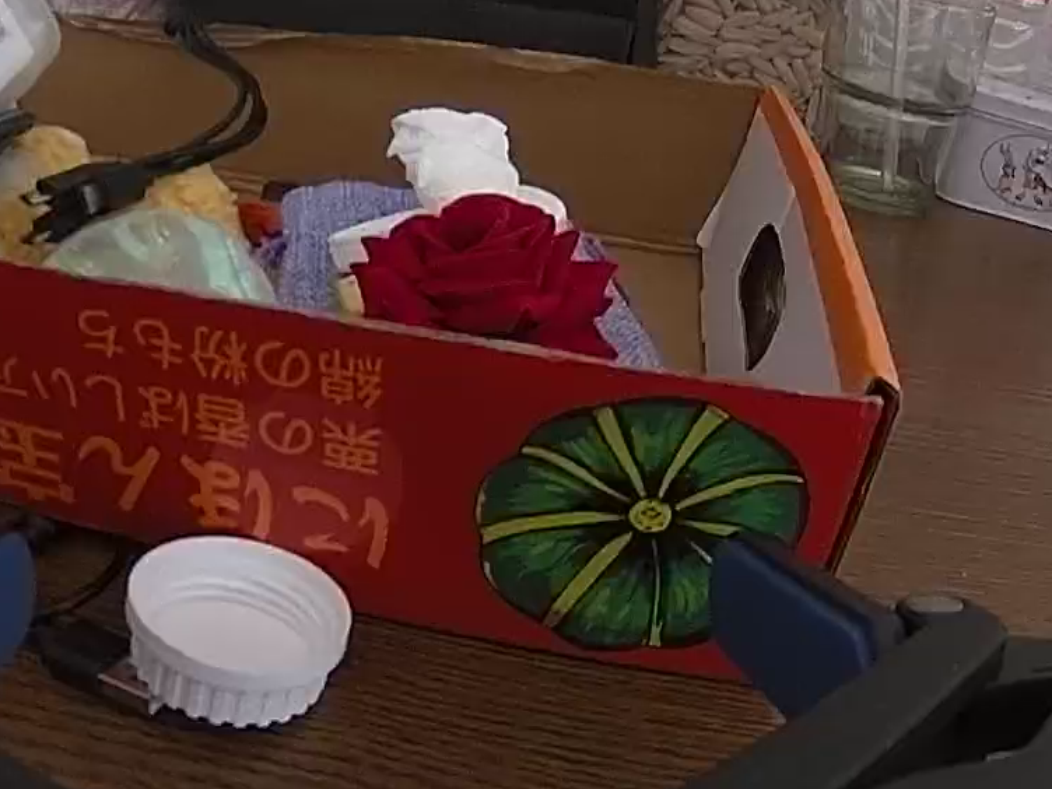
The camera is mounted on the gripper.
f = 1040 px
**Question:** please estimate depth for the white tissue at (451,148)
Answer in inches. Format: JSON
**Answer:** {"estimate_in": 10.5}

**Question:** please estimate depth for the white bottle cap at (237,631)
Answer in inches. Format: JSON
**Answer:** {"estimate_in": 6.9}

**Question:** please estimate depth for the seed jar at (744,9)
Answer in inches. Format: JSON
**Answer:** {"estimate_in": 19.5}

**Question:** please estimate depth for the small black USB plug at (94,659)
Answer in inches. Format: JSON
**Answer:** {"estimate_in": 7.2}

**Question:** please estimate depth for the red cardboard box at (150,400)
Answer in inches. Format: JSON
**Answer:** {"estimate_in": 7.6}

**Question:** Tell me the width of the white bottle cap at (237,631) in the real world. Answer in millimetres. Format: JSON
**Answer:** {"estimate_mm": 40}

